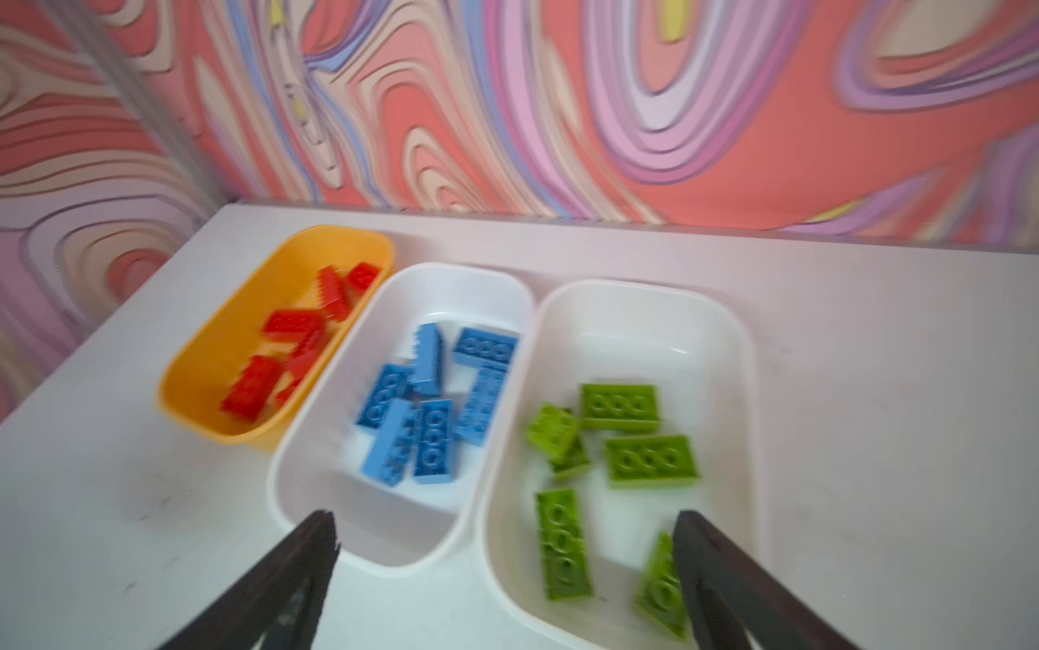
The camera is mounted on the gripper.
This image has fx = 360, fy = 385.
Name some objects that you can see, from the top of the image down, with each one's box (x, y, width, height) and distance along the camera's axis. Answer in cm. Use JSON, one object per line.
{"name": "yellow plastic bin", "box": [159, 225, 235, 228], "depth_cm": 36.9}
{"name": "white plastic bin", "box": [267, 263, 267, 313], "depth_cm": 29.5}
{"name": "red toy brick", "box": [318, 266, 34, 56], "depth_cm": 41.9}
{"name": "white plastic bin", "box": [477, 281, 286, 369], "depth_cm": 32.9}
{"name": "red toy brick", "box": [262, 309, 62, 33], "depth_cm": 42.3}
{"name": "blue toy brick", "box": [409, 323, 34, 74], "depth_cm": 33.8}
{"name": "red toy brick", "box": [286, 324, 44, 55], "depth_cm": 36.9}
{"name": "blue toy brick", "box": [452, 328, 65, 42], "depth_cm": 35.8}
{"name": "red toy brick", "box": [220, 355, 63, 67], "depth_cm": 37.7}
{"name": "blue toy brick", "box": [357, 363, 54, 70], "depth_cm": 35.6}
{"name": "blue toy brick", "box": [456, 367, 50, 79], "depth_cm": 31.7}
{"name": "green toy brick", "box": [580, 384, 80, 49], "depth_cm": 30.1}
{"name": "blue toy brick", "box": [413, 399, 43, 85], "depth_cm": 30.9}
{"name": "blue toy brick", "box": [361, 399, 54, 88], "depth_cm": 29.9}
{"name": "green toy brick", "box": [527, 402, 51, 60], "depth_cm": 27.8}
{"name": "green toy brick", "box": [549, 434, 44, 48], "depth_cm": 28.4}
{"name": "green toy brick", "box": [605, 435, 94, 53], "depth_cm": 27.7}
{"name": "green toy brick", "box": [536, 489, 58, 112], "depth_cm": 24.6}
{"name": "green toy brick", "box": [634, 532, 54, 109], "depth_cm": 23.1}

